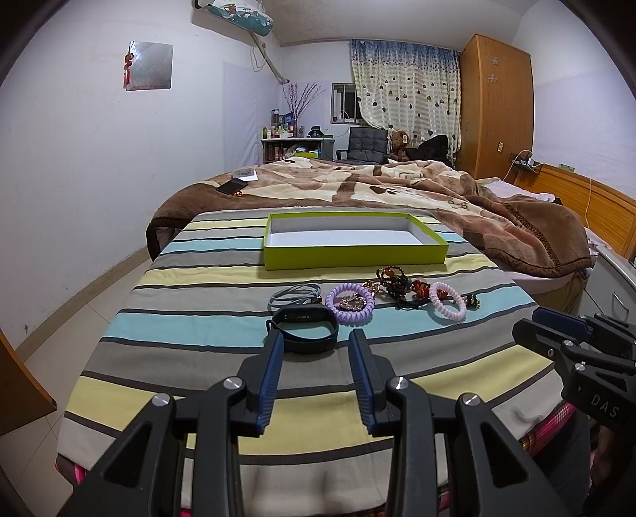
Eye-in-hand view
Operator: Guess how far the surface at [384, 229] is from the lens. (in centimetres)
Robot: About 46.6 centimeters from the camera.
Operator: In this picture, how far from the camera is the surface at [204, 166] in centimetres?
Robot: I'd say 175.6 centimeters.
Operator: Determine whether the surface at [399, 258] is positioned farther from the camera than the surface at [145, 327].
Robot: Yes.
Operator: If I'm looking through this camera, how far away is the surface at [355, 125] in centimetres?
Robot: It's 246.8 centimeters away.
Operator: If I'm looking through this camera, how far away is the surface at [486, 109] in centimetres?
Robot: The surface at [486, 109] sits about 129.4 centimeters away.
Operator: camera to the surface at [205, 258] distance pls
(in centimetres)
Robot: About 35.1 centimeters from the camera.
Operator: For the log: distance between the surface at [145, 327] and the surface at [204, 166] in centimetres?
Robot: approx 195.7 centimeters
